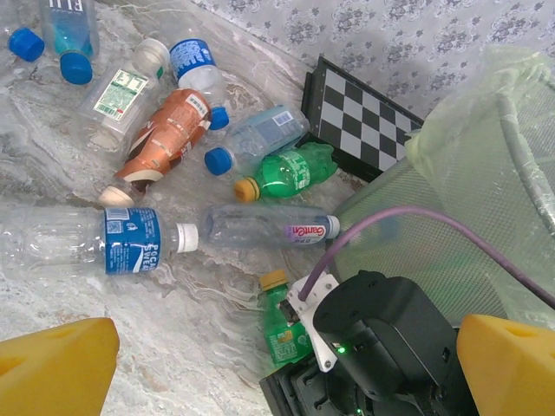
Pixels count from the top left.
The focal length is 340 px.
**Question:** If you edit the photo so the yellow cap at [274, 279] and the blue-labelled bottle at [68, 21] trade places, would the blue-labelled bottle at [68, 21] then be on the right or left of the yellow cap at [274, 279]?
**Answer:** Right.

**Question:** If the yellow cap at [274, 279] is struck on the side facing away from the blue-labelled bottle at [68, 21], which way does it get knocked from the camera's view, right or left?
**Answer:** Left.

